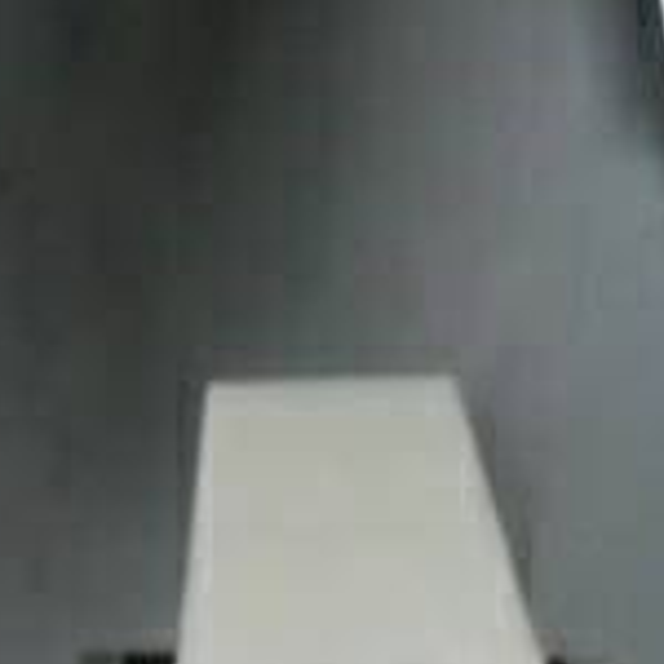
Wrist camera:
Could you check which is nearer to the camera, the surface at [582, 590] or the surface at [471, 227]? The surface at [471, 227].
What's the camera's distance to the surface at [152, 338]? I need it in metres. Approx. 0.153 m.
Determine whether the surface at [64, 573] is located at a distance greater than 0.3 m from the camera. No.
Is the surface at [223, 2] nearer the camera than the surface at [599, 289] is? Yes.
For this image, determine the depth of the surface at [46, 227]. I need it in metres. Approx. 0.145 m.
